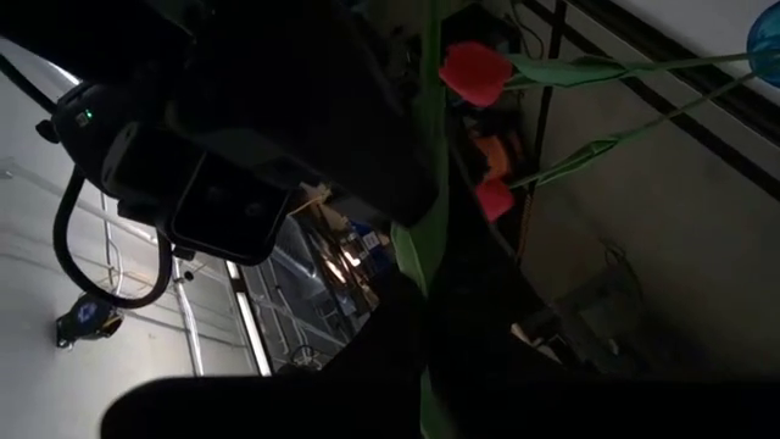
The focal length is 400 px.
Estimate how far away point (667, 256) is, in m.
2.151
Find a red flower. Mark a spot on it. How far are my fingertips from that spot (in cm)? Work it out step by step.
Where the fingertips would meet: at (429, 292), depth: about 11.0 cm
Red flower: at (475, 72), depth: about 25.4 cm
Forward = object depth - fingertip depth = 25.4 - 11.0 = 14.4 cm
Right of the fingertips: about 4.4 cm
Down from the fingertips: about -11.7 cm
Distance = sqrt(forward^2 + right^2 + down^2) = sqrt(14.4^2 + 4.4^2 + (-11.7)^2) = 19.1 cm
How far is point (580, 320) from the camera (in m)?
2.771
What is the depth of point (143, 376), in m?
2.833
